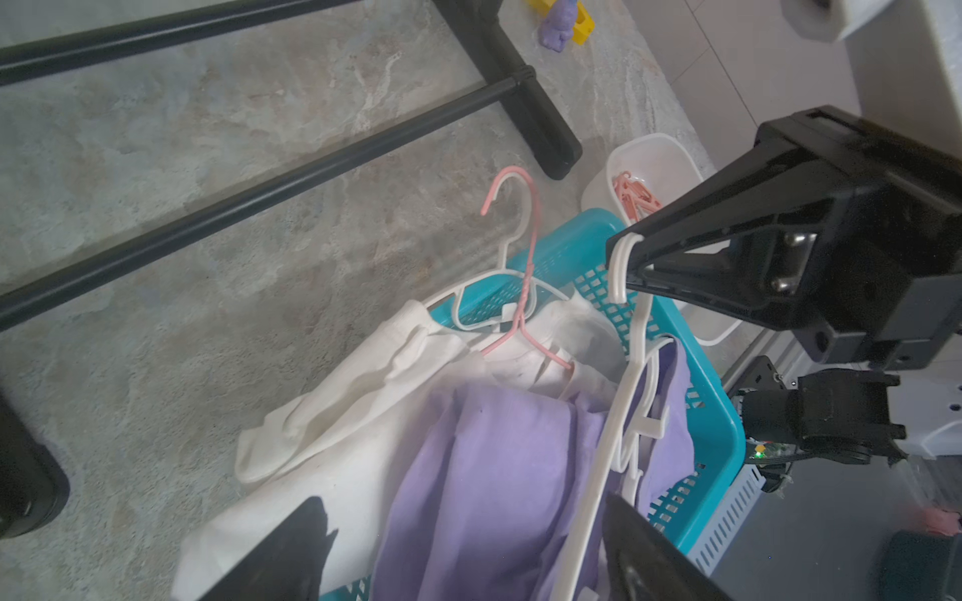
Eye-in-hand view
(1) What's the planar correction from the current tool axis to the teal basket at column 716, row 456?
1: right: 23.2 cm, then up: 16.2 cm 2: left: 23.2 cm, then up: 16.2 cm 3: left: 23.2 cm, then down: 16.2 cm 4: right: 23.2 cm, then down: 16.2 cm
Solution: 4: right: 23.2 cm, then down: 16.2 cm
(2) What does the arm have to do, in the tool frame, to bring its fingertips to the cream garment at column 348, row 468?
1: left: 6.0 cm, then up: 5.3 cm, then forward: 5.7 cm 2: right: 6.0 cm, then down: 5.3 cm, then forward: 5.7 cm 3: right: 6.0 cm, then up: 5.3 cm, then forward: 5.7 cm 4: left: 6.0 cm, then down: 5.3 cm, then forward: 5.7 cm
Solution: 4: left: 6.0 cm, then down: 5.3 cm, then forward: 5.7 cm
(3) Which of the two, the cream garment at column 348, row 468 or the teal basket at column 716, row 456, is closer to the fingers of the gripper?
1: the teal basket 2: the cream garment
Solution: 2: the cream garment
